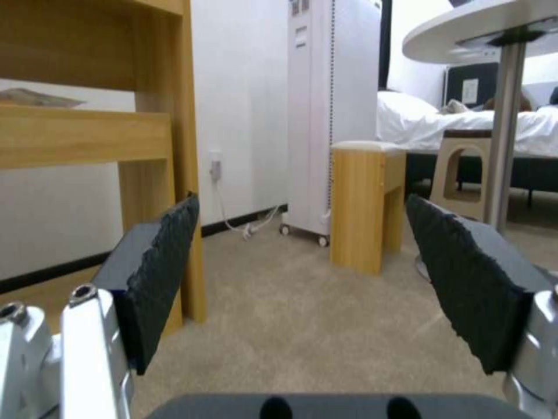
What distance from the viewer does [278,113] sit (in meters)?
2.048

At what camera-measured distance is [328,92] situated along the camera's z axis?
1.356m

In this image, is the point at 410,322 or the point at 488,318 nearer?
the point at 488,318

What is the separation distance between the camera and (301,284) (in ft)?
3.687

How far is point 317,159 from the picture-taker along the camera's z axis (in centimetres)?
143.7

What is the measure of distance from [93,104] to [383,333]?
4.284 ft

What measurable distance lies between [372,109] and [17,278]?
5.965 ft

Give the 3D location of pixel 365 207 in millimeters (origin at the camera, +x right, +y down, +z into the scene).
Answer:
(358, -5, 1173)

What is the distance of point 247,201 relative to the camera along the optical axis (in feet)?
6.345

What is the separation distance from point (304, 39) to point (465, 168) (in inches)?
48.80

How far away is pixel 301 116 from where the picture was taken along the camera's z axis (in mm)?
1473

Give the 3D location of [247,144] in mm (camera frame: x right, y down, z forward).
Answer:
(-211, -326, 1888)

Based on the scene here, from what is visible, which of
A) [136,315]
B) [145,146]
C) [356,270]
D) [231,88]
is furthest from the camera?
[231,88]

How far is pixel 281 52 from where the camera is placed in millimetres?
2018

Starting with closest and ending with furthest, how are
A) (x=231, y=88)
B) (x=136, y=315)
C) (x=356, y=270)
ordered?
(x=136, y=315) → (x=356, y=270) → (x=231, y=88)

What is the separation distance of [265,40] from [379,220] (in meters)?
1.273

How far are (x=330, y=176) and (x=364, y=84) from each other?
504 millimetres

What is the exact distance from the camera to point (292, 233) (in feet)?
5.594

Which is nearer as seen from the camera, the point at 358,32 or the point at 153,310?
the point at 153,310

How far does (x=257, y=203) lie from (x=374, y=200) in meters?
1.004

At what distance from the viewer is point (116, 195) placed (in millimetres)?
1331

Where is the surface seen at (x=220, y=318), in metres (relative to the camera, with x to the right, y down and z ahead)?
(-0.194, 0.268, 0.923)
